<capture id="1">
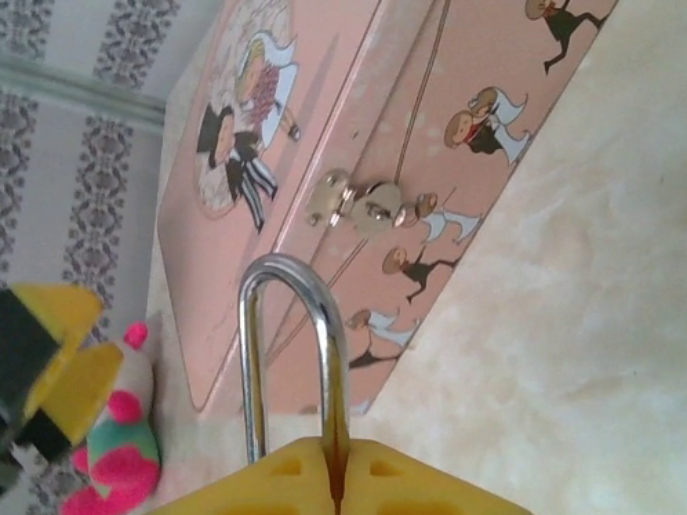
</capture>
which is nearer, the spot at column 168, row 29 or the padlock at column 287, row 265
the padlock at column 287, row 265
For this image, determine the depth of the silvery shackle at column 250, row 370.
roughly 10.5 cm
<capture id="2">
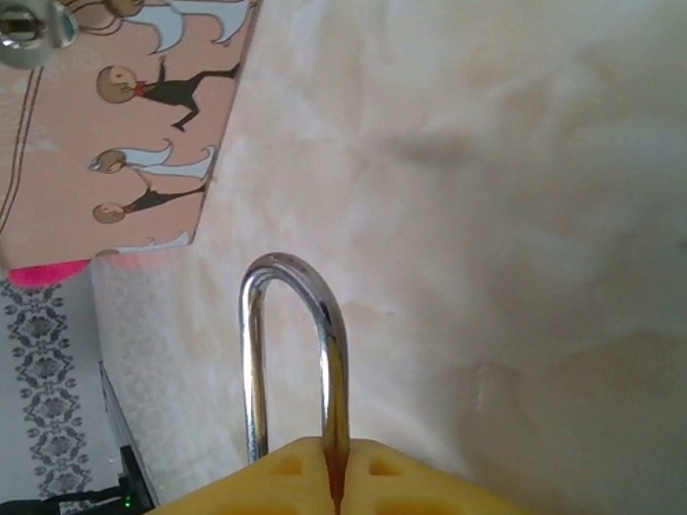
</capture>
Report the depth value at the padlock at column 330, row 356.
roughly 8.3 cm
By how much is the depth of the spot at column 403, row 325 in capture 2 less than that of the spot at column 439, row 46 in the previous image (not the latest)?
6.8 cm
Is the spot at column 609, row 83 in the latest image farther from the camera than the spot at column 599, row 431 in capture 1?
no
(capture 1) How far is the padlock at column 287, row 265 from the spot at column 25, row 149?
roughly 80.4 cm
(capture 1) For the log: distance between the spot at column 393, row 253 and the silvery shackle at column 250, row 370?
roughly 12.0 cm
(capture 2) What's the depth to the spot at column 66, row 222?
roughly 17.9 cm
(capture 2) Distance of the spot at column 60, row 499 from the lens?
roughly 48.3 cm
